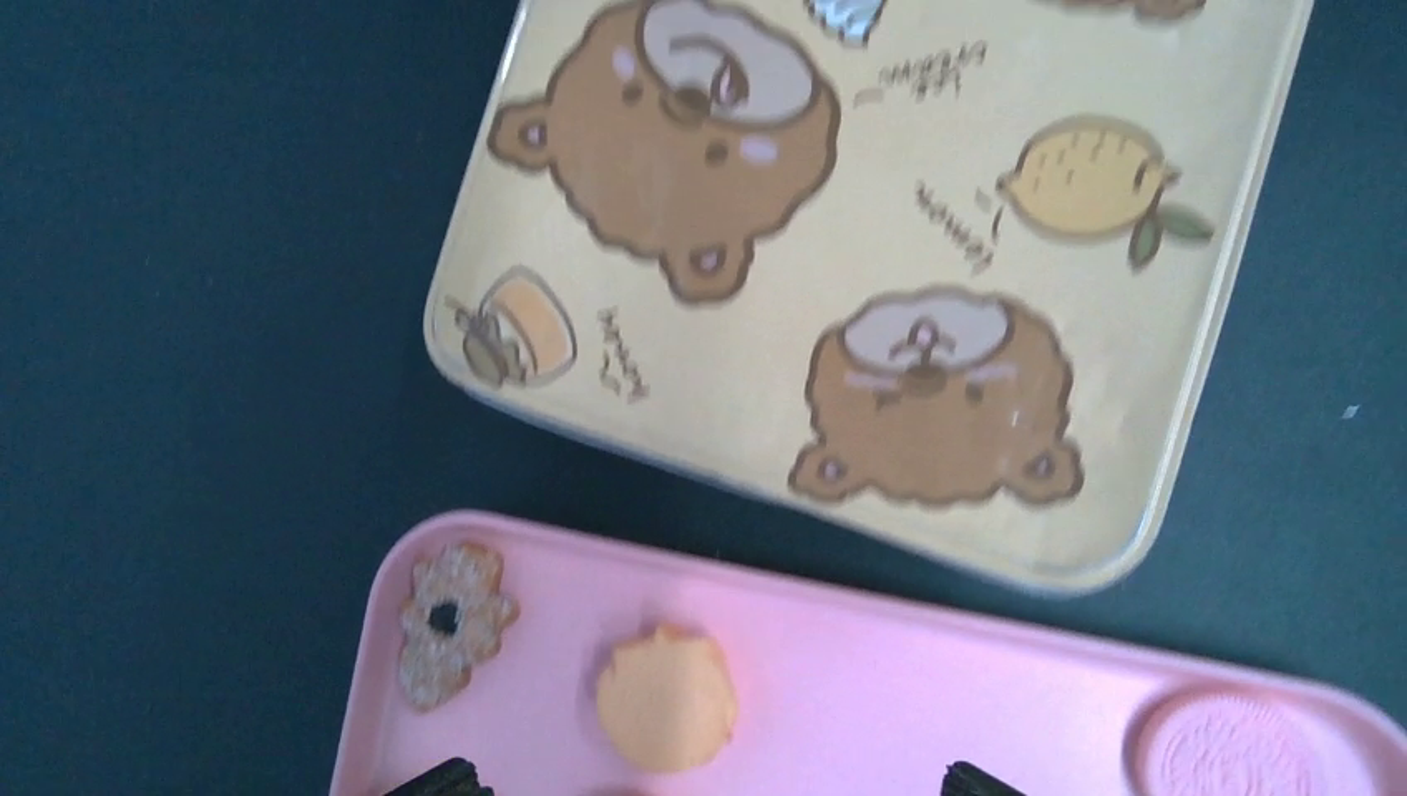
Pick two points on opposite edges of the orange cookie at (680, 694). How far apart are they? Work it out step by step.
Physical size ≈ 4.1 cm
Endpoints: (599, 720), (731, 678)
Size in the image = √((731 - 599)² + (720 - 678)²) = 139 px
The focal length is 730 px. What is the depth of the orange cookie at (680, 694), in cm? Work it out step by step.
Depth = focal length × physical size / size in the image = 730 × 4.1 / 139 = 21.5 cm
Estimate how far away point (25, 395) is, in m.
0.274
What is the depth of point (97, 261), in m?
0.275
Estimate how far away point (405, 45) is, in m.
0.263
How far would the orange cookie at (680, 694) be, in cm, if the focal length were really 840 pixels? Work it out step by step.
Depth = focal length × physical size / size in the image = 840 × 4.1 / 139 = 24.8 cm
